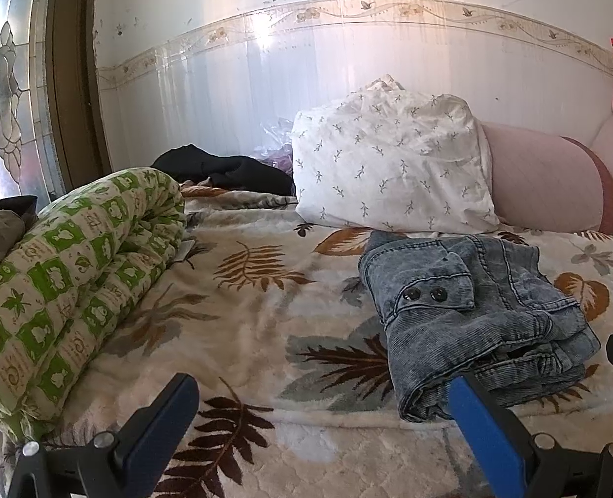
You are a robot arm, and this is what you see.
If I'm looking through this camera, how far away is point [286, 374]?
25 cm.
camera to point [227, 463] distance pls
17 cm.
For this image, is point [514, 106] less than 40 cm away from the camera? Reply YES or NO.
NO.
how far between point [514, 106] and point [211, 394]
100 cm.
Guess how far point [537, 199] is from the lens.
51 cm.
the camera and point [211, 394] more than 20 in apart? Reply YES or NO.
NO.
